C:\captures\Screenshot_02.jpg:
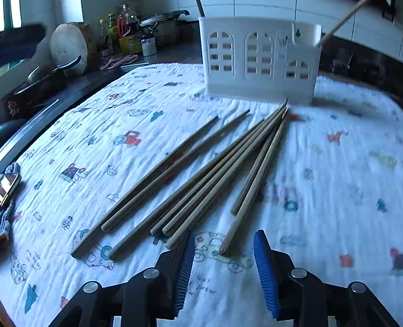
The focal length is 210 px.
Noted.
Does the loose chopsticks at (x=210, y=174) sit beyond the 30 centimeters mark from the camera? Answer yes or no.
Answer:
no
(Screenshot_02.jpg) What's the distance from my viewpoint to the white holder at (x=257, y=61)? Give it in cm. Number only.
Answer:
28.2
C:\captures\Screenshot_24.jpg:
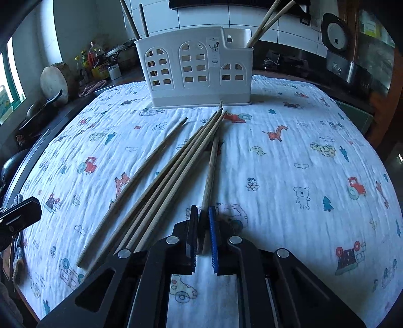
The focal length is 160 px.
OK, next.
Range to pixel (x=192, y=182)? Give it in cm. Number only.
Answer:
15.3
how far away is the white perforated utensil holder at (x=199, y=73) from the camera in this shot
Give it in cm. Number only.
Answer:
21.5
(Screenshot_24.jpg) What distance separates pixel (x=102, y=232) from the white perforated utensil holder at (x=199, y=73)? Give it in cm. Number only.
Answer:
25.5
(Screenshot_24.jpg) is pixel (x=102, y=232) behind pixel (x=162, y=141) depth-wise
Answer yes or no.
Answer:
no
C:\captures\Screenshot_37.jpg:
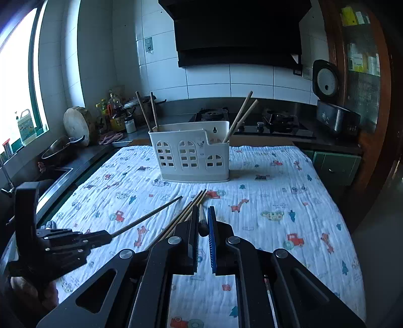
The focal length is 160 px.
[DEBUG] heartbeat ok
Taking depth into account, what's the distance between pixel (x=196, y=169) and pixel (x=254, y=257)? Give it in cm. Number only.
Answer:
32.8
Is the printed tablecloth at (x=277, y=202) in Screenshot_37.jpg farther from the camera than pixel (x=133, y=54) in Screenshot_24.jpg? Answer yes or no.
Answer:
no
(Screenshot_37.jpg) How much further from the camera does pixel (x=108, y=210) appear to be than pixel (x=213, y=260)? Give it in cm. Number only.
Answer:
26.9
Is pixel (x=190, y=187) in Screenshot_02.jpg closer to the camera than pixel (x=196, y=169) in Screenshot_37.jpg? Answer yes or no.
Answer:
yes
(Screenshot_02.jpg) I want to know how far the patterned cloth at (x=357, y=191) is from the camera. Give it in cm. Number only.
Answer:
16.2
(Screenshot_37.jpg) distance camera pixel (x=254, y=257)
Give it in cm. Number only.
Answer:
6.5
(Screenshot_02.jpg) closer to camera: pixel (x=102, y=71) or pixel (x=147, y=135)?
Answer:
pixel (x=147, y=135)
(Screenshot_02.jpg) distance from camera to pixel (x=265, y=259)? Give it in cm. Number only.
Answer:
8.5
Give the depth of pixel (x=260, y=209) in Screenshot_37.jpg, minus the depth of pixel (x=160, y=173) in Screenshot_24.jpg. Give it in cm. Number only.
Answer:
14.5
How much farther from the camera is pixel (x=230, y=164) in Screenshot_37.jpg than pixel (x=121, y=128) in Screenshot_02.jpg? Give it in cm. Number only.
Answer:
17.6
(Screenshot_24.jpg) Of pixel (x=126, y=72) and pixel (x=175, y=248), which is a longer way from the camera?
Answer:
pixel (x=126, y=72)
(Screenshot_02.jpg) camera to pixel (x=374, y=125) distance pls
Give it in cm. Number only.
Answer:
26.1
